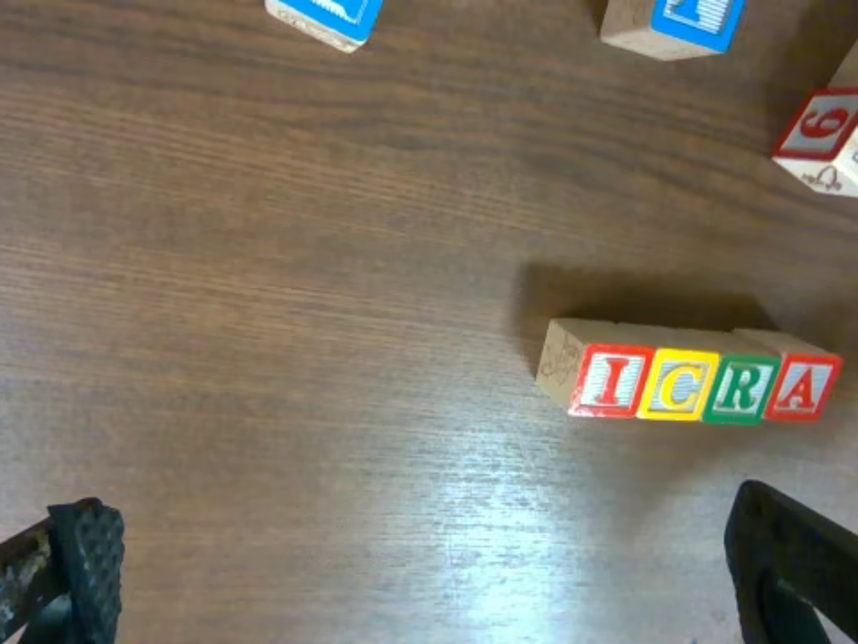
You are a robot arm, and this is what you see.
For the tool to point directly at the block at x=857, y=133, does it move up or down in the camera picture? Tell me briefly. Up in the wrist-cam view.
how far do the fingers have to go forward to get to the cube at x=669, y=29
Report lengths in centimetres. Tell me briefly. Looks like 13.1 centimeters.
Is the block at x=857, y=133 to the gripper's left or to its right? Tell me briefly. My answer: right.
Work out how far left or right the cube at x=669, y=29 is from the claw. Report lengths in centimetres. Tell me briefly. About 8.3 centimeters to the right, I think.
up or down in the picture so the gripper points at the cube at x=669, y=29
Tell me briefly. It has to go up to point at the cube at x=669, y=29.
